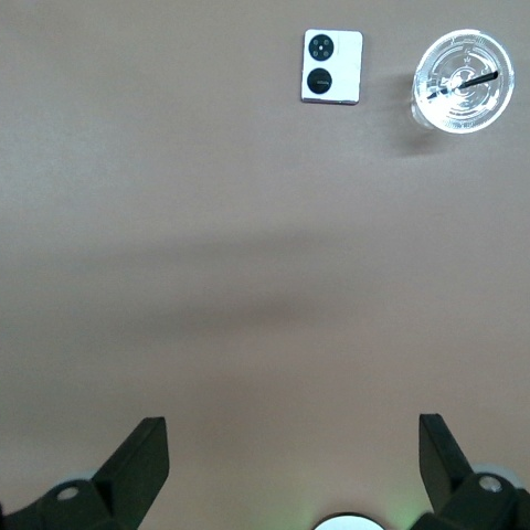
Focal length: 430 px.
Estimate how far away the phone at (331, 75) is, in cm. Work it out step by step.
Physical size ≈ 8.7 cm
Edges: (330, 102), (334, 30)
Size in the image = √((334 - 330)² + (102 - 30)²) = 72 px
Distance = focal length · physical size / size in the image = 430 · 8.7 / 72 = 52.0 cm
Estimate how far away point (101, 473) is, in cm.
11.4
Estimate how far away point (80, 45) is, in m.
0.562
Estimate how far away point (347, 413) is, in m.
0.658
